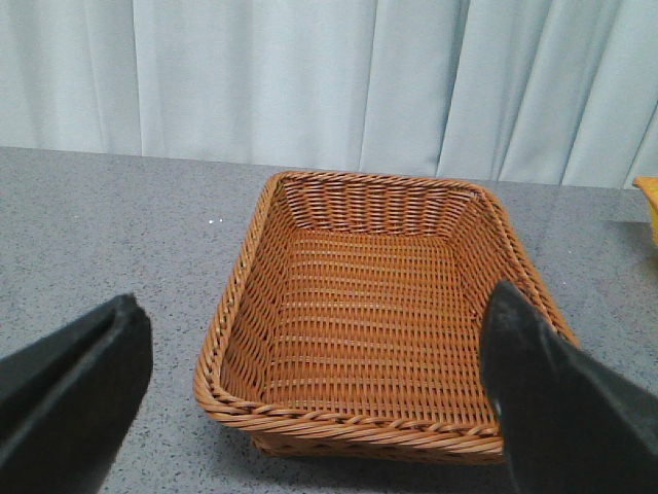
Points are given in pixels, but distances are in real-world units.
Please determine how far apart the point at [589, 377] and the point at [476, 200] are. I get 48.0 cm.
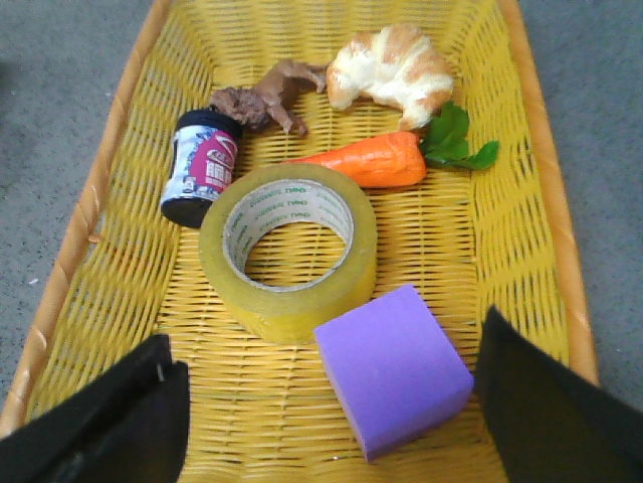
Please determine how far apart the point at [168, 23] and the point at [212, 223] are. I get 18.9 cm.
